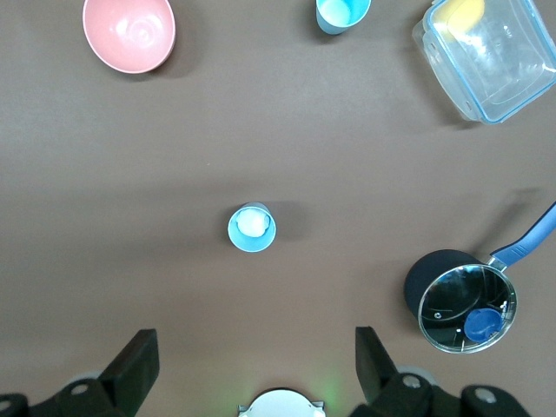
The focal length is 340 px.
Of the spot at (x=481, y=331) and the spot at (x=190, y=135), the spot at (x=190, y=135) is lower.
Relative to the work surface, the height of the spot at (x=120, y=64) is 4 cm.
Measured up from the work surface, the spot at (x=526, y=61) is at 4 cm.
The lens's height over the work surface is 60 cm.
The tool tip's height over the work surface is 45 cm.
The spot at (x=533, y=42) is 5 cm above the work surface.
